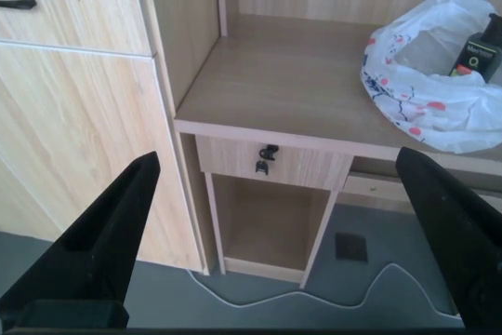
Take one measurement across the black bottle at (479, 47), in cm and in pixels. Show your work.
Physical span ≈ 6.8 cm
Edges: (468, 39), (501, 62)
Span in the image = √((501 - 468)² + (62 - 39)²) = 40 px
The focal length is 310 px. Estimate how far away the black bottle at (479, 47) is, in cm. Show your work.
Distance from the camera = focal length · physical span / span in the image = 310 · 6.8 / 40 = 52.7 cm
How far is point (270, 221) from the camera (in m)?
1.054
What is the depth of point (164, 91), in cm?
50.8
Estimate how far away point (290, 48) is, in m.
0.695
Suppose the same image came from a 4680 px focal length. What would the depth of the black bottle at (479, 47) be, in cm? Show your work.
Distance from the camera = focal length · physical span / span in the image = 4680 · 6.8 / 40 = 795.6 cm
